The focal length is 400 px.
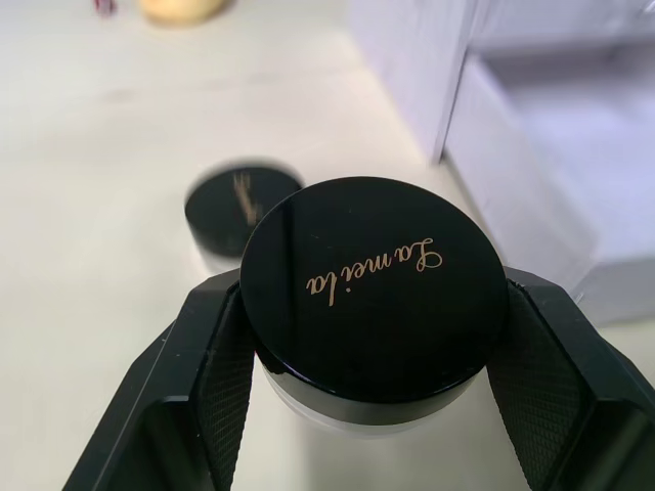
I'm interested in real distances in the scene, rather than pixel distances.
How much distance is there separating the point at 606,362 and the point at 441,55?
0.565 feet

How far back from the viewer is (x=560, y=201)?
0.441 ft

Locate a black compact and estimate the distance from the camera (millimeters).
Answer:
(374, 286), 77 millimeters

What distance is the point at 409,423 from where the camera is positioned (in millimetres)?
77

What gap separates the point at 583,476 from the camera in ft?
0.200

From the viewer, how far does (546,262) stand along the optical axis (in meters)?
0.144

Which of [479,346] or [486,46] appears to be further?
[486,46]

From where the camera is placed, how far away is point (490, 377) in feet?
0.276

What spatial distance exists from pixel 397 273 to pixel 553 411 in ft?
0.113

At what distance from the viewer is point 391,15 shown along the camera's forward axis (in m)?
0.235

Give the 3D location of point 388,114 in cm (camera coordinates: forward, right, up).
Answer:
(26.7, 4.0, 8.7)

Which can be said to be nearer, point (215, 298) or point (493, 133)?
point (215, 298)

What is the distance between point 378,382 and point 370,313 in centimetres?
1.2

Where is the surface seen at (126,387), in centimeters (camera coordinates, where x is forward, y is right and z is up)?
(5.9, -3.0, -2.1)

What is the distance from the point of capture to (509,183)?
16.2cm

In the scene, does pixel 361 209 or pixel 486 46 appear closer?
pixel 361 209

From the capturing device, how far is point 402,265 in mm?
80
